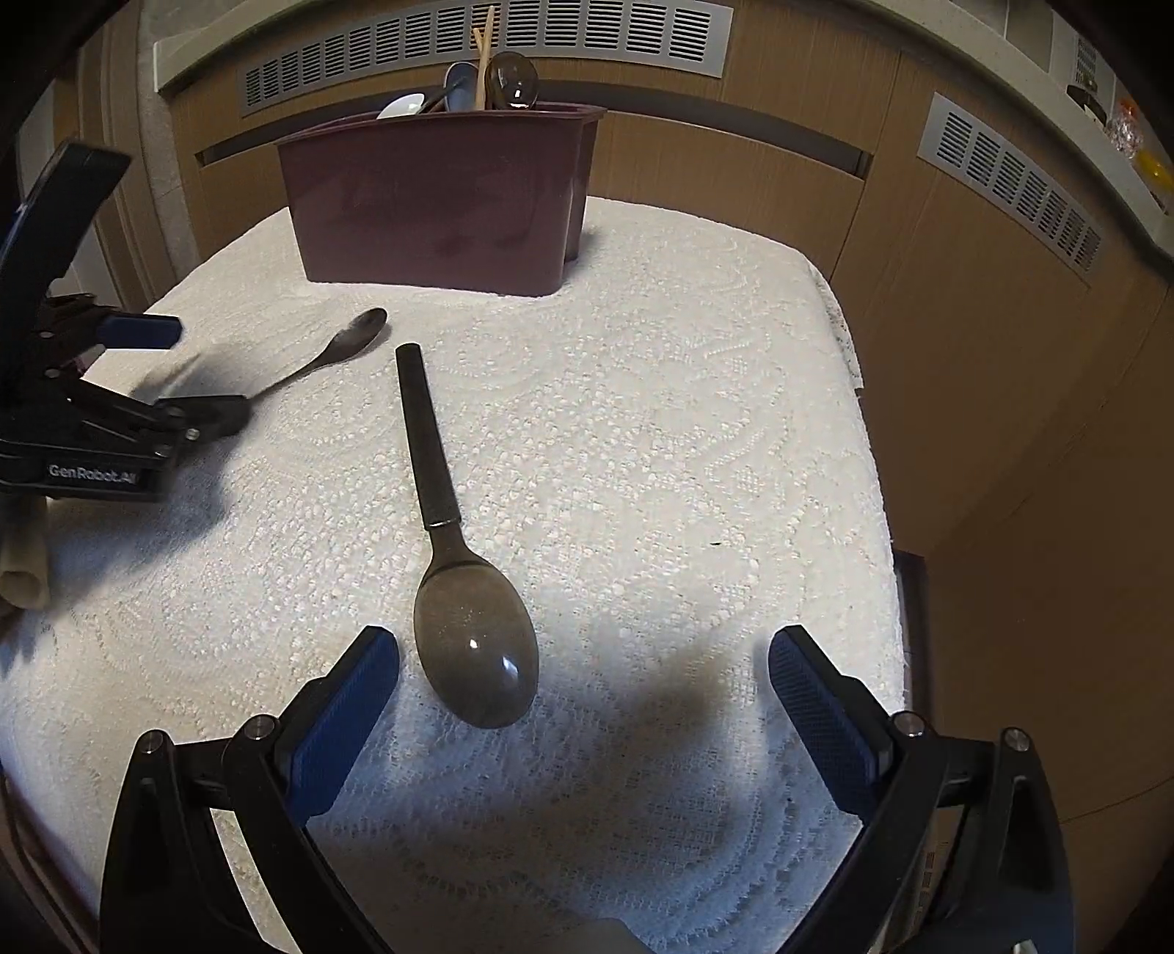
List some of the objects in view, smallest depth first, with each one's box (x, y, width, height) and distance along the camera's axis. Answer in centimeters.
- large dark spoon: [396, 343, 143, 386]; 10.0 cm
- maroon plastic bin: [277, 103, 328, 193]; 18.4 cm
- small metal spoon: [250, 307, 137, 97]; 18.9 cm

